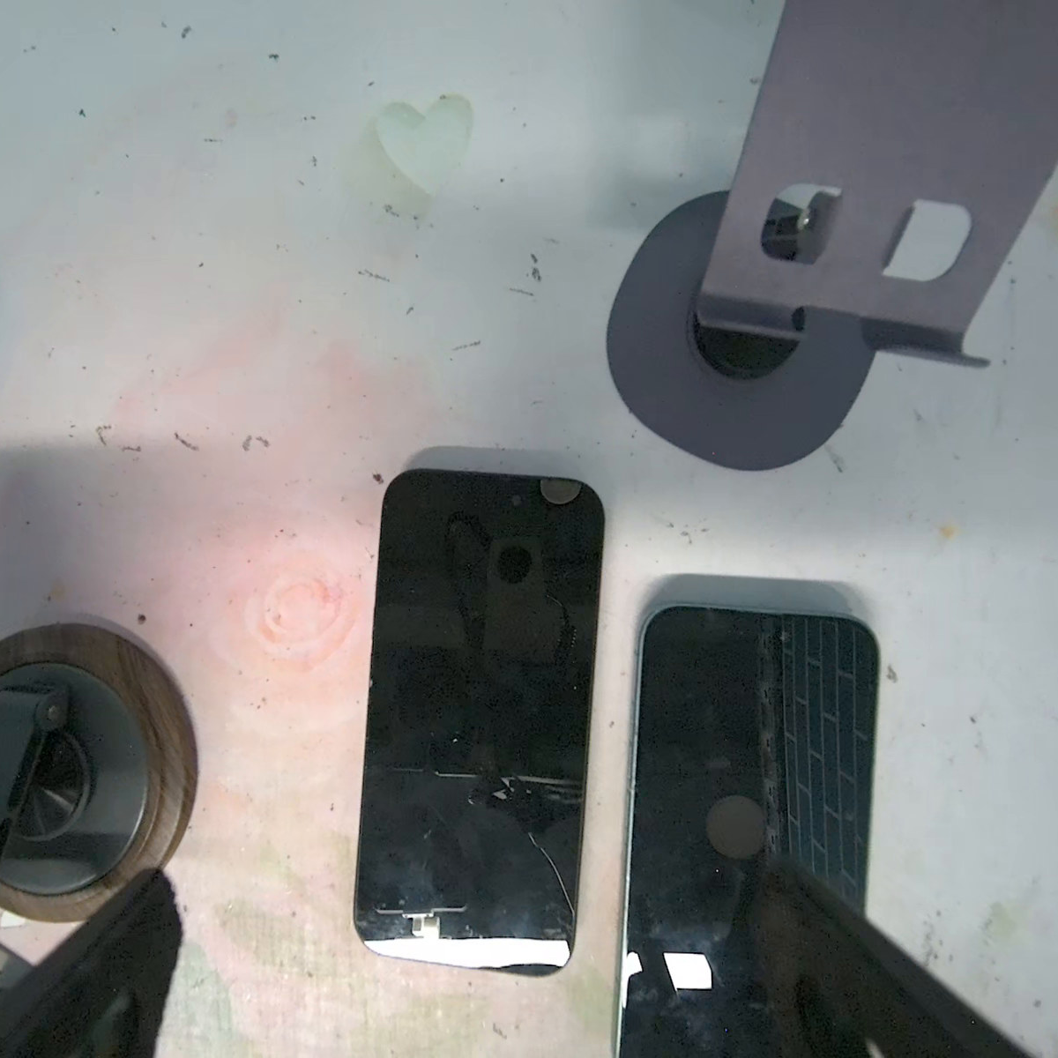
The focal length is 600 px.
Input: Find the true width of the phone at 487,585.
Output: 7.1 centimeters
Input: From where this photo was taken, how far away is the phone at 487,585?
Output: 19.4 centimeters
